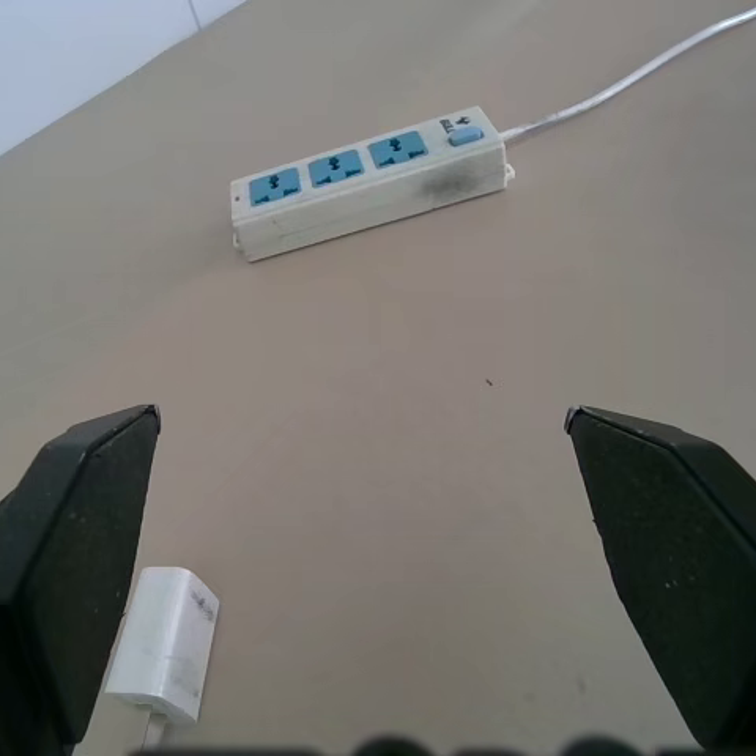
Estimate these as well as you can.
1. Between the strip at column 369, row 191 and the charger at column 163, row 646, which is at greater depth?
strip
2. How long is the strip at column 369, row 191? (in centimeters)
17.1
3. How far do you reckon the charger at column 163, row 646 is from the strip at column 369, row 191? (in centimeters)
27.9
